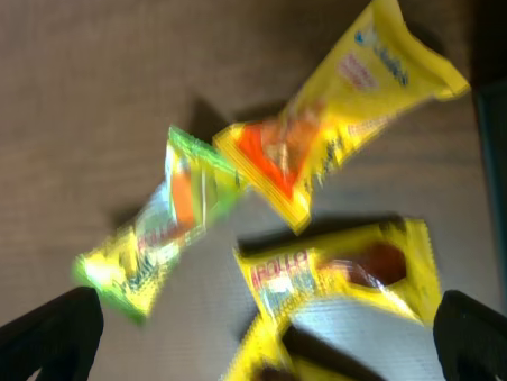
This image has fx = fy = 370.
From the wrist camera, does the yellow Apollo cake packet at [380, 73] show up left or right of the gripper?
Right
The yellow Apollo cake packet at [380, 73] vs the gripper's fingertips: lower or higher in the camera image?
Higher
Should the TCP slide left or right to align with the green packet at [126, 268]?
Left
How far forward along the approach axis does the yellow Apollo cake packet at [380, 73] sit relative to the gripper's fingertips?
~10.4 centimeters
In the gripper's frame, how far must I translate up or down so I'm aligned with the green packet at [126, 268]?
Down: 6.7 centimeters
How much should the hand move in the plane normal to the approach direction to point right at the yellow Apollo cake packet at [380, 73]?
Right: 5.5 centimeters, up: 4.2 centimeters
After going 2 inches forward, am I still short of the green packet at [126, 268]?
Yes
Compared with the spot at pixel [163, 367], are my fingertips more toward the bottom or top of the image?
Top
